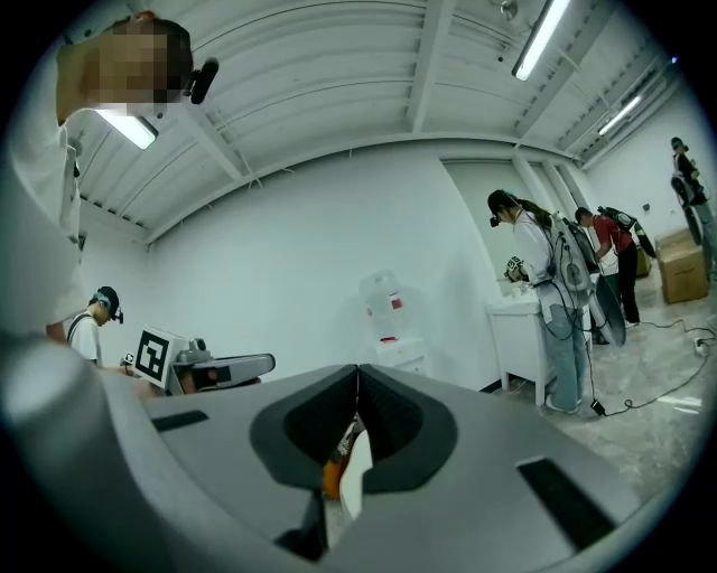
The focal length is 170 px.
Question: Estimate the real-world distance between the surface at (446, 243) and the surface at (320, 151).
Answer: Looks like 1.50 m.

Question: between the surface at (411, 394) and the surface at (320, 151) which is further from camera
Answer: The surface at (320, 151) is deeper.

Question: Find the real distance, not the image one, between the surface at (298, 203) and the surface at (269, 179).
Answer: Just about 0.55 m.

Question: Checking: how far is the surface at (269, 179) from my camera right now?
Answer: About 1.57 m.

